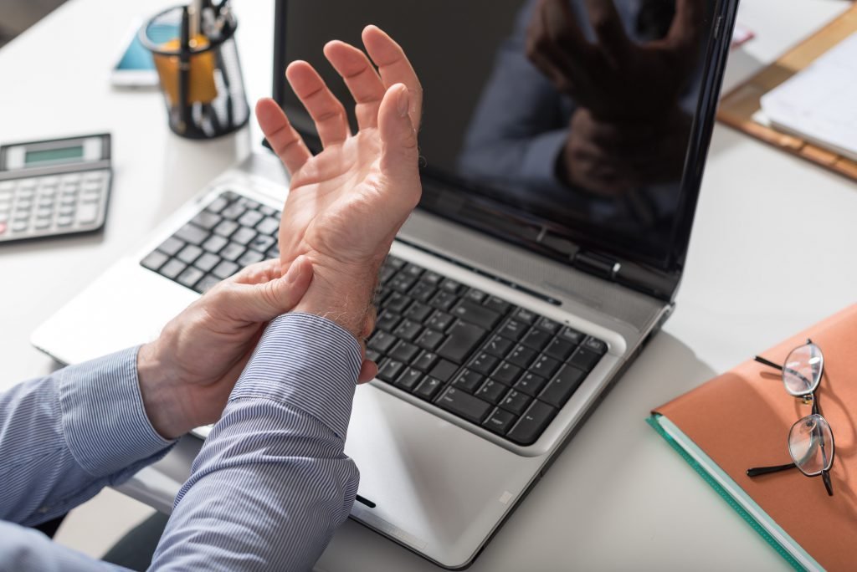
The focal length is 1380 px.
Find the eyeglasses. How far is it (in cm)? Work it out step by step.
Position in the image: (809, 426)
Opposite edges: (808, 339), (829, 495)
Size in pixels = √((829 - 808)² + (495 - 339)²) = 157 px
Real size ≈ 11.4 cm
Depth = focal length · real size / size in pixels = 1380 · 11.4 / 157 = 100.2 cm
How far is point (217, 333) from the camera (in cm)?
101.5
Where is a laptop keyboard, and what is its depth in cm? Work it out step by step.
Position in the image: (415, 325)
Opposite edges: (178, 229), (572, 390)
Size in pixels = √((572 - 178)² + (390 - 229)²) = 426 px
Real size ≈ 33.5 cm
Depth = focal length · real size / size in pixels = 1380 · 33.5 / 426 = 108.5 cm
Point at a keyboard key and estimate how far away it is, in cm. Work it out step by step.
Position in the image: (464, 405)
Opposite edges: (440, 395), (487, 414)
Size in pixels = √((487 - 440)² + (414 - 395)²) = 51 px
Real size ≈ 3.8 cm
Depth = focal length · real size / size in pixels = 1380 · 3.8 / 51 = 102.8 cm
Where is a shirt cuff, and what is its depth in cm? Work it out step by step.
Position in the image: (305, 369)
Opposite edges: (255, 350), (353, 388)
Size in pixels = √((353 - 255)² + (388 - 350)²) = 105 px
Real size ≈ 7.3 cm
Depth = focal length · real size / size in pixels = 1380 · 7.3 / 105 = 95.9 cm
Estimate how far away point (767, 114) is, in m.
1.307
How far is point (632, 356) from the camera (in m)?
1.098
